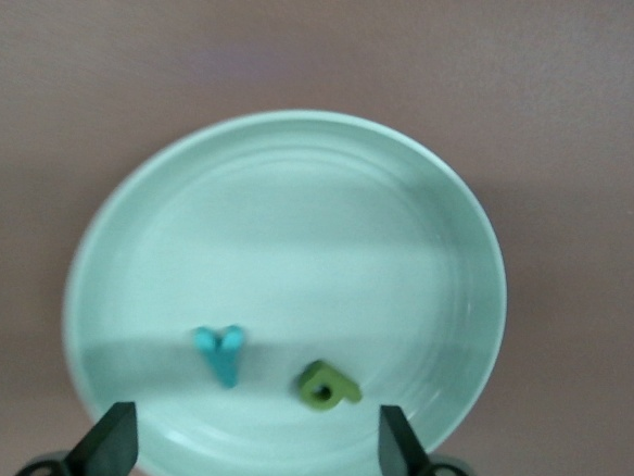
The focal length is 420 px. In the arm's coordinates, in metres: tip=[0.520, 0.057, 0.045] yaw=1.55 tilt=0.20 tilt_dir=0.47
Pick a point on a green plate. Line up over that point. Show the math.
Green plate: pixel (309, 228)
Spot straight below the gripper: (257, 350)
Error right in the picture ≈ 0.027 m
Error up in the picture ≈ 0.064 m
Picture right, in the arm's axes = (cos(yaw), sin(yaw)) = (cos(1.55), sin(1.55)) = (0.021, 1.000)
Picture up, in the arm's axes = (-sin(yaw), cos(yaw)) = (-1.000, 0.021)
Move = error right · picture right + error up · picture up = 0.027 · (0.021, 1.000) + 0.064 · (-1.000, 0.021) = (-0.063, 0.028) m
Goal = tip + move = (0.520, 0.057) + (-0.063, 0.028) = (0.457, 0.085) m
Length of the move = √((-0.063)² + 0.028²) = 0.069 m
Lined up before the move (within 0.02 m)? 0.069 ≥ 0.02, so no
